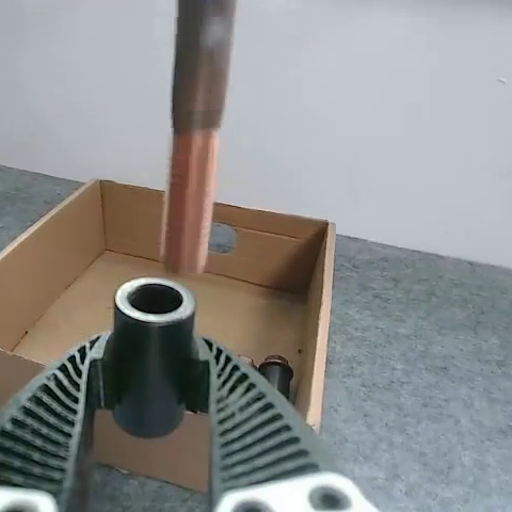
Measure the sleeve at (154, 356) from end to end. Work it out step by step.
Physical size ~ 4.0 cm
Edge pixels: (154, 277), (154, 437)
Apparent size = 437 - 277 = 160 px
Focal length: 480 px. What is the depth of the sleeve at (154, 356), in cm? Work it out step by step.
Distance from the camera = focal length * physical size / apparent size = 480 * 4.0 / 160 = 12.0 cm
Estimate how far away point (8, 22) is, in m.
0.471
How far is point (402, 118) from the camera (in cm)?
39.9
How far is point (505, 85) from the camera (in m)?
0.365
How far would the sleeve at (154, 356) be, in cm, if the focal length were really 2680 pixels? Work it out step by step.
Distance from the camera = focal length * physical size / apparent size = 2680 * 4.0 / 160 = 67.0 cm
